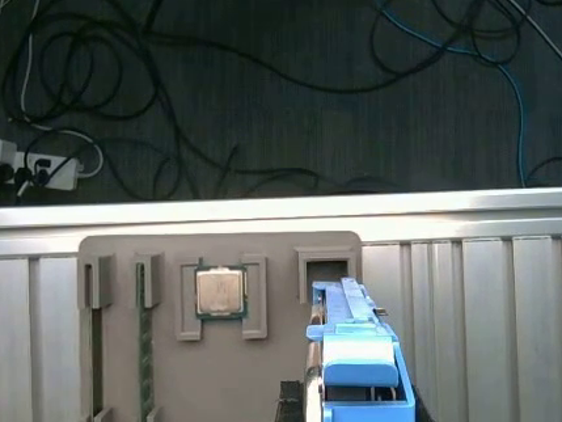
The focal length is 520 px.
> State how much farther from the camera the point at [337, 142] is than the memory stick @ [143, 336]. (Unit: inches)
32.2in.
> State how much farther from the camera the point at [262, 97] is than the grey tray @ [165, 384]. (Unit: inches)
32.0in.
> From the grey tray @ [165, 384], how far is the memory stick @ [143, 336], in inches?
1.7in.
